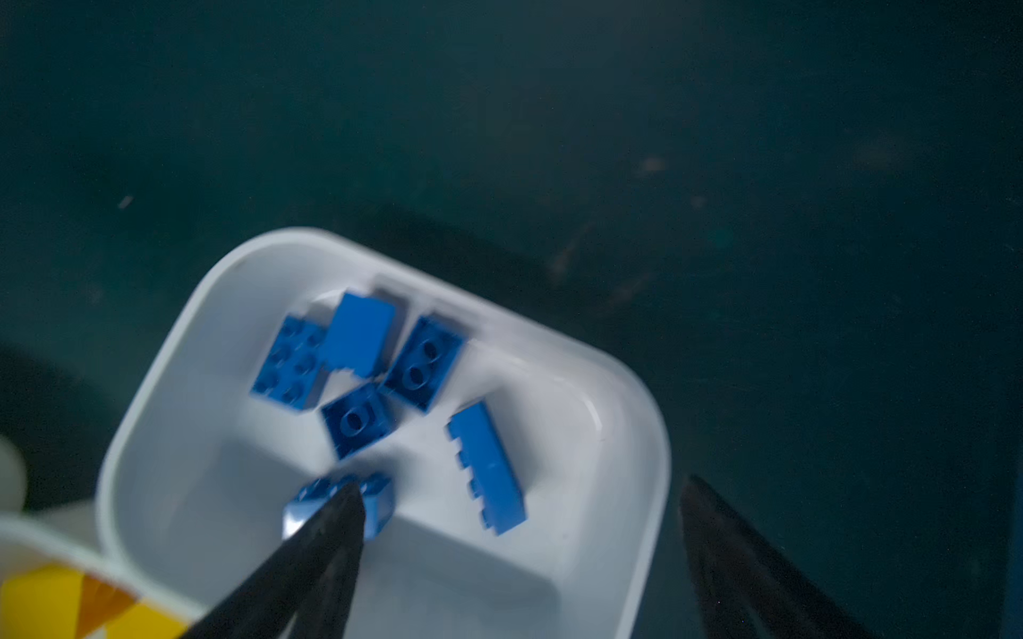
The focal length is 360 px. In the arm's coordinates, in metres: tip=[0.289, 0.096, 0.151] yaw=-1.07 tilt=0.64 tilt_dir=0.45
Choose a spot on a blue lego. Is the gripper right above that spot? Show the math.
Blue lego: at (470, 427)
Going straight down, the gripper lands at: (501, 421)
Gap right in the picture ≈ -0.017 m
Gap up in the picture ≈ 0.002 m
Picture right, in the arm's axes = (cos(yaw), sin(yaw)) = (cos(-1.07), sin(-1.07)) = (0.480, -0.877)
Picture up, in the arm's axes = (-sin(yaw), cos(yaw)) = (0.877, 0.480)
Move = gap right × picture right + gap up × picture up = -0.017 × (0.480, -0.877) + 0.002 × (0.877, 0.480) = (-0.006, 0.016) m
New position = tip + move = (0.289, 0.096) + (-0.006, 0.016) = (0.283, 0.112) m
Length of the move = √((-0.006)² + 0.016²) = 0.017 m
Lined up (within 0.02 m)? 0.017 < 0.02, so yes
